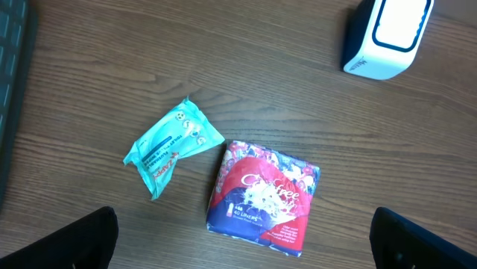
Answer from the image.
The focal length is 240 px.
forward fingertip travel left to the teal packet at (182, 134) (mm):
224
sideways offset of the teal packet at (182, 134) from fingertips (mm; use signs: + is right):
-76
